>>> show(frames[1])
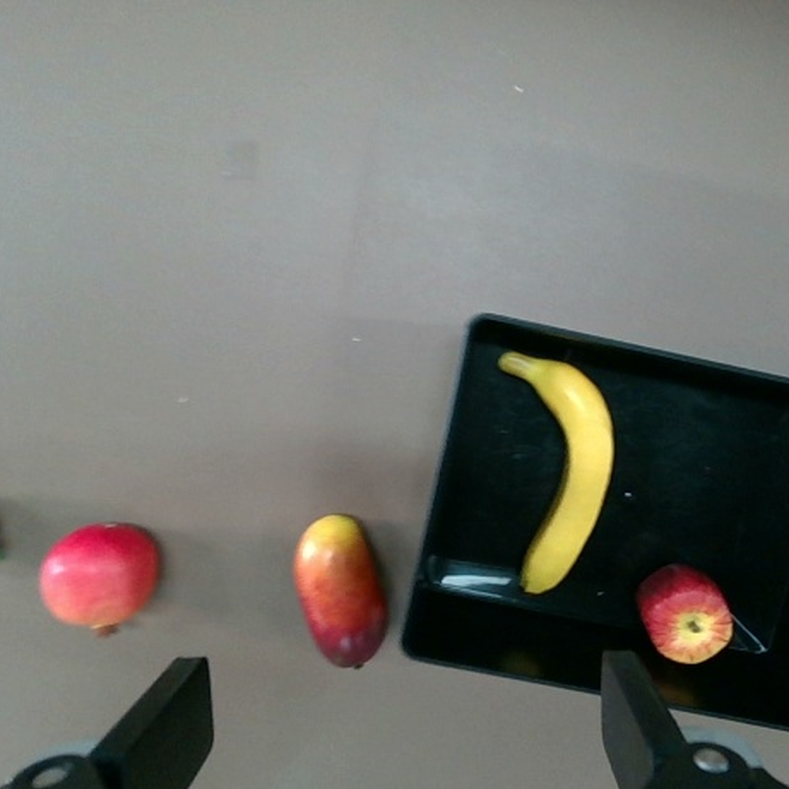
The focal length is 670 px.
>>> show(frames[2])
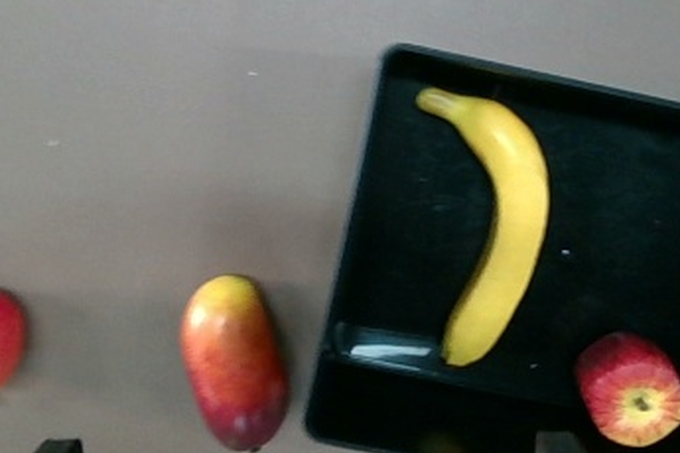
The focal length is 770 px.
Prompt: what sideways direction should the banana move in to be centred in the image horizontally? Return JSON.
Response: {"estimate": "left"}

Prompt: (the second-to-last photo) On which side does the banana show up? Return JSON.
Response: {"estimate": "right"}

